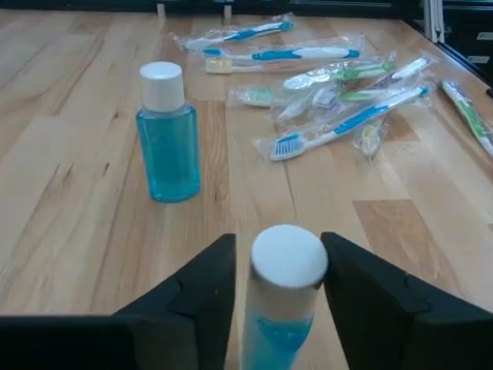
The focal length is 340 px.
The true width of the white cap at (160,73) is 2.2 centimetres.
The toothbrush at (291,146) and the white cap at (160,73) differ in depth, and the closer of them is the white cap.
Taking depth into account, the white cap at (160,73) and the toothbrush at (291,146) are 12.8 centimetres apart.
